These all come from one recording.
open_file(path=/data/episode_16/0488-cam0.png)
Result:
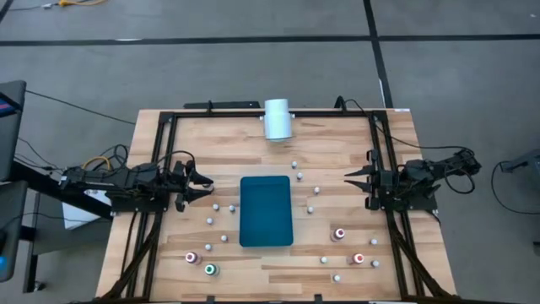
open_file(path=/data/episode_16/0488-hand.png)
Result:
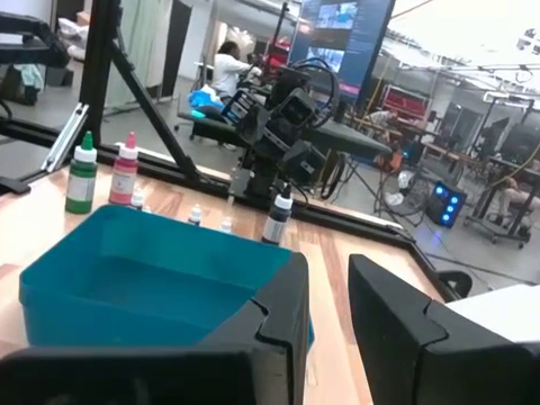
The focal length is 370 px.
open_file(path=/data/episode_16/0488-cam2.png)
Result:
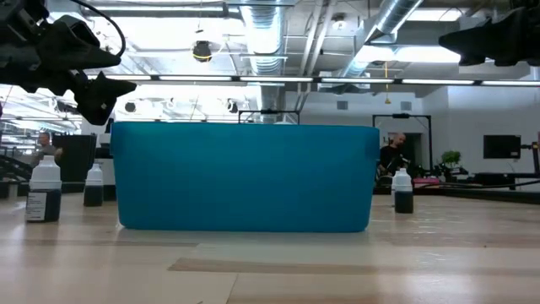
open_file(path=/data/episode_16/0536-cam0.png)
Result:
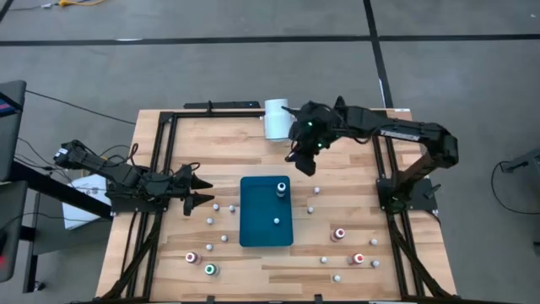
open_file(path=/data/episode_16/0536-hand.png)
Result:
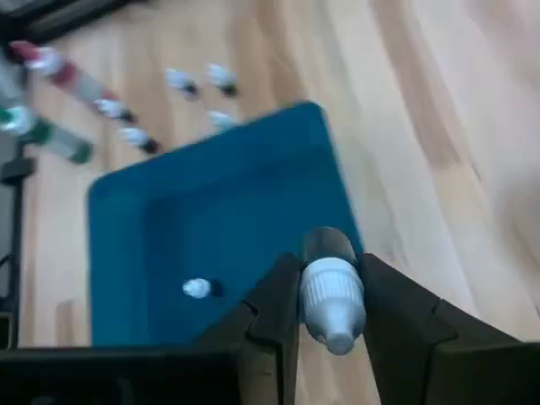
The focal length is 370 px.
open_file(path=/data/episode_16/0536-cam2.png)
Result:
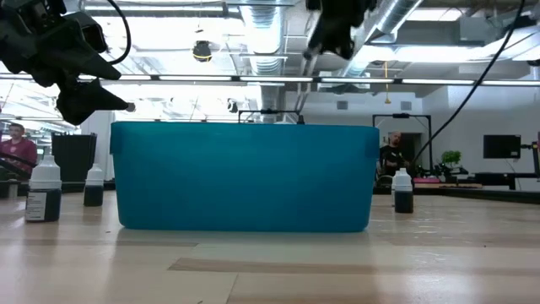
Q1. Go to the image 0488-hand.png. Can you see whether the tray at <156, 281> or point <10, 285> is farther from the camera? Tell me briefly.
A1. Looks like the tray at <156, 281>.

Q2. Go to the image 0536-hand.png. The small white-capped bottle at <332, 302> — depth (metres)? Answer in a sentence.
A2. I'd estimate 0.085 meters.

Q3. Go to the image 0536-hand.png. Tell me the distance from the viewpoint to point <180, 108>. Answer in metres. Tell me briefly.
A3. 0.458 meters, roughly.

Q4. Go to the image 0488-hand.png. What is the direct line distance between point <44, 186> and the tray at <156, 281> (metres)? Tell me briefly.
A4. Around 0.281 meters, point to point.

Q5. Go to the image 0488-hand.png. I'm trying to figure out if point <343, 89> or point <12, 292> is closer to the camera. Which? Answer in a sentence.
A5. It looks like point <12, 292> is nearer.

